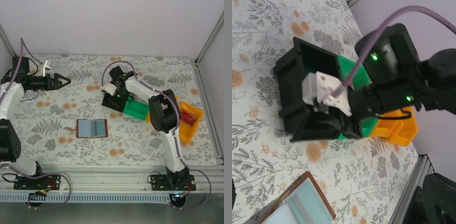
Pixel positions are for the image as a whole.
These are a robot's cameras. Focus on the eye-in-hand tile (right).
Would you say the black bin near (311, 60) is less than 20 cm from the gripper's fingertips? No.
